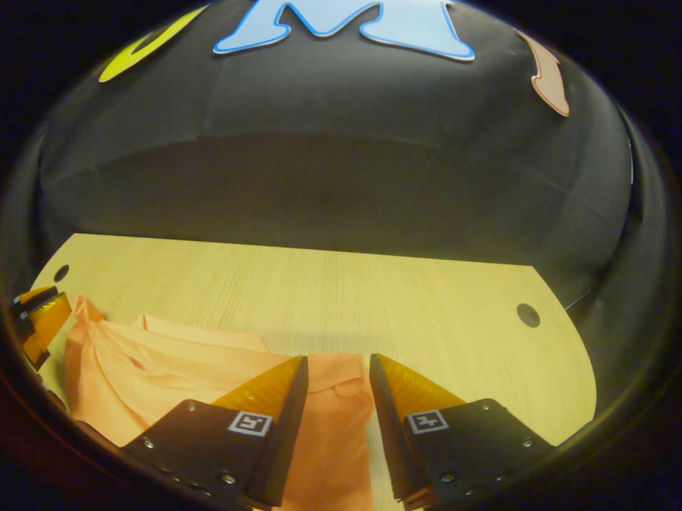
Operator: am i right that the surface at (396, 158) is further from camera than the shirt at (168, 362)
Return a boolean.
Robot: true
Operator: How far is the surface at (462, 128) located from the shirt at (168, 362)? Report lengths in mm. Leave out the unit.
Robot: 482
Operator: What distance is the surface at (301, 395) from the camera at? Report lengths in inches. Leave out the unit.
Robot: 4.0
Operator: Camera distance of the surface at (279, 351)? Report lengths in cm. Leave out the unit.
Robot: 19.9
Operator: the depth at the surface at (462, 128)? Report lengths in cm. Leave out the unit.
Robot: 24.3
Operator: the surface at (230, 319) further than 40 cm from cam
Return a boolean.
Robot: false
